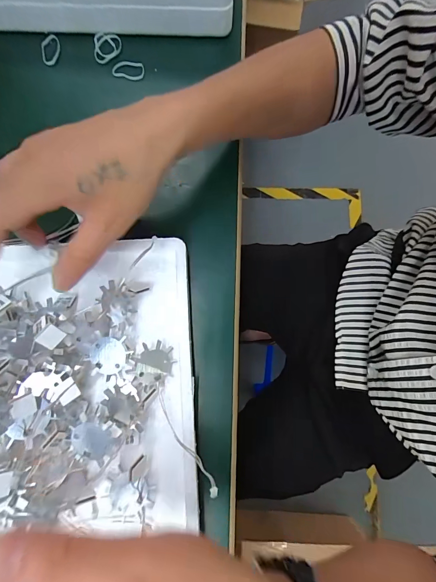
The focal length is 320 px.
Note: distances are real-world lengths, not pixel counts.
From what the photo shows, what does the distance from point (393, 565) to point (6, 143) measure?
555 millimetres

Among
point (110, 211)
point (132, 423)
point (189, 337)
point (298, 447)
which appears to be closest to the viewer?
point (110, 211)

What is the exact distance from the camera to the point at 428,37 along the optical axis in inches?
8.67

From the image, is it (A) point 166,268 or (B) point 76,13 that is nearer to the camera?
(A) point 166,268

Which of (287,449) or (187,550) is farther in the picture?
(287,449)

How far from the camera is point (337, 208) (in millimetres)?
1132

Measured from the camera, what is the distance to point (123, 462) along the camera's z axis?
0.250m

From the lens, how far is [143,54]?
34.5cm

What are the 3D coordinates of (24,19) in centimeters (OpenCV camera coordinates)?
(-20.2, -28.4, 33.3)

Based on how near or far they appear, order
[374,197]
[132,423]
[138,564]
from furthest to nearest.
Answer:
[374,197] → [132,423] → [138,564]

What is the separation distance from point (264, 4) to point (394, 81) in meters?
0.910

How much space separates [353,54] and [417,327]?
9.77 inches

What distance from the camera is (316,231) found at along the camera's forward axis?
1157mm

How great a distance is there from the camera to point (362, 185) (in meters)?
1.102

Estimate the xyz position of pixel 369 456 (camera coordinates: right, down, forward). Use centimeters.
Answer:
(22.2, 24.3, 46.8)

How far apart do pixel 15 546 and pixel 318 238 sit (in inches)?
46.01

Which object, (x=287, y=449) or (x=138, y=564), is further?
(x=287, y=449)

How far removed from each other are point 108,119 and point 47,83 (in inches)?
8.73

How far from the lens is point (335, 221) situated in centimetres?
114.1

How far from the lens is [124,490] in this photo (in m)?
0.245

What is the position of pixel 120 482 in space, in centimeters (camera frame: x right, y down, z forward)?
(-7.5, 14.8, 24.6)

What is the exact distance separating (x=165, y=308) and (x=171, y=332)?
2.2cm

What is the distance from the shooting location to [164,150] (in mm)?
210
